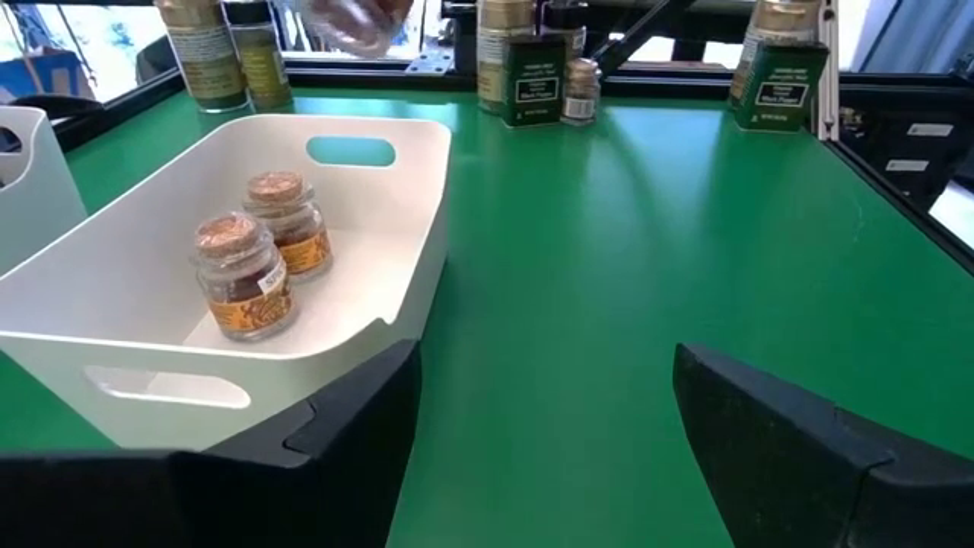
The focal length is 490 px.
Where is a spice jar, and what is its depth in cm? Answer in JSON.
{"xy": [241, 271], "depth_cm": 23.3}
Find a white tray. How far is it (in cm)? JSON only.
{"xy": [116, 305], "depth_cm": 21.5}
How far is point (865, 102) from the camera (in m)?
0.56
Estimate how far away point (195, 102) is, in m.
0.56
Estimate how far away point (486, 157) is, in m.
0.45
